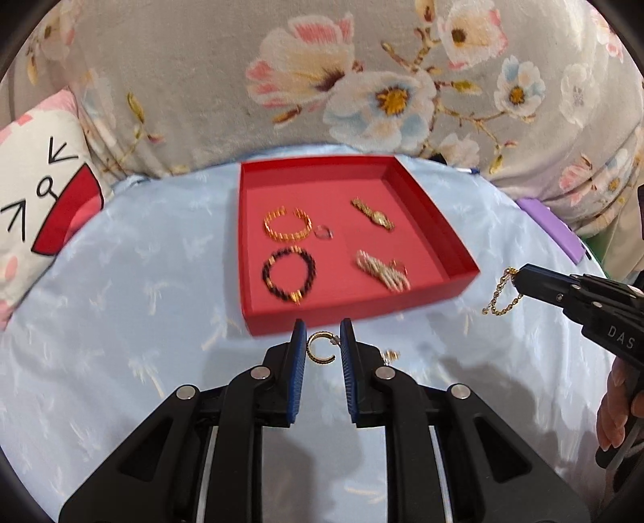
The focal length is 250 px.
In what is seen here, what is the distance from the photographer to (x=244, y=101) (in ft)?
1.150

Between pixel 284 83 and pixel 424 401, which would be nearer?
pixel 424 401

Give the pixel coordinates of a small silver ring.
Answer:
[323,232]

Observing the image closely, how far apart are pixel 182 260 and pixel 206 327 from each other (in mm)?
104

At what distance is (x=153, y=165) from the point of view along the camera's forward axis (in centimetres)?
39.9

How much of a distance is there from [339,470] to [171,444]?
153 millimetres

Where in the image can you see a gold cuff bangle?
[288,228]

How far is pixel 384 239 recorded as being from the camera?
313 mm

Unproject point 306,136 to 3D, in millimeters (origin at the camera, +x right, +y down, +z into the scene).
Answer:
(-29, -241, 437)

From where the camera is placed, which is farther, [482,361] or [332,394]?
[482,361]

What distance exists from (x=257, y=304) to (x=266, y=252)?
0.229ft

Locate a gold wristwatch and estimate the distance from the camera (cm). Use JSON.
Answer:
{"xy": [373, 214], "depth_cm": 33.3}

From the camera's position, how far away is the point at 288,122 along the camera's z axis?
404 mm

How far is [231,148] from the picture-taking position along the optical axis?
1.397 ft

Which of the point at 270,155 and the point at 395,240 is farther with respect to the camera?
the point at 270,155

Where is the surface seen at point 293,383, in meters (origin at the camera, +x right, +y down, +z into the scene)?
(-0.010, 0.041, 0.076)

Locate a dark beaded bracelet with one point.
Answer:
(288,274)

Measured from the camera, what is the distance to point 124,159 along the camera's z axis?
0.363 metres

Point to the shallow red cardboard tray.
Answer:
(346,314)

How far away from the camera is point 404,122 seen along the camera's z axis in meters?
0.424

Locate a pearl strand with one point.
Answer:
(381, 274)

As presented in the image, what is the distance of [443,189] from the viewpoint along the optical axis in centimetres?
40.8

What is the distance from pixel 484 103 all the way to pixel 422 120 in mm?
160
